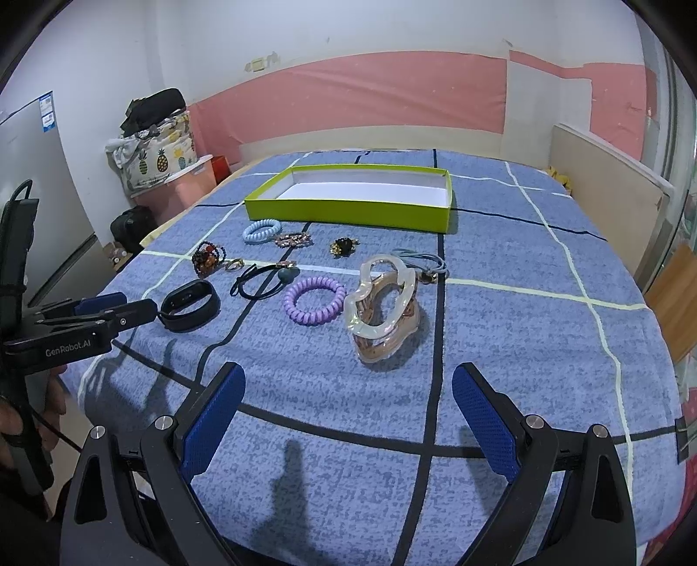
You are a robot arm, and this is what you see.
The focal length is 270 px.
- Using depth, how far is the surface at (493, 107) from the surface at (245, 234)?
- 147.1 centimeters
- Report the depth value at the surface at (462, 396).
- Estimated at 9.8 centimeters.
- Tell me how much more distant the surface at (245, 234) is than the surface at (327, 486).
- Close to 20.6 centimeters.
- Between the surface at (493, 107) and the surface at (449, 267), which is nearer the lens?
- The surface at (449, 267).
